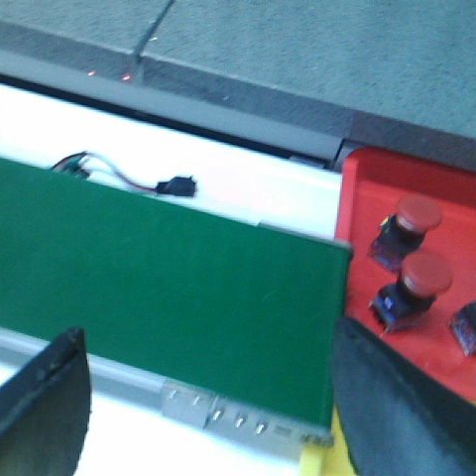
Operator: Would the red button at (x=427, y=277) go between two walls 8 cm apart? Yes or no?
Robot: Yes.
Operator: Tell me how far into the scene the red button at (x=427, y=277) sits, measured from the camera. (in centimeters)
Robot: That's 37.1 cm.
